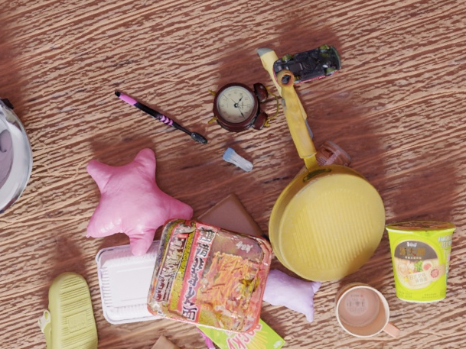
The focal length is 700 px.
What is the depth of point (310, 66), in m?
1.171
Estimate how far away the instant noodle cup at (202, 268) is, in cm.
115.0
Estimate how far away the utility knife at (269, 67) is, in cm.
121.0
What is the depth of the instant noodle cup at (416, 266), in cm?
115.8
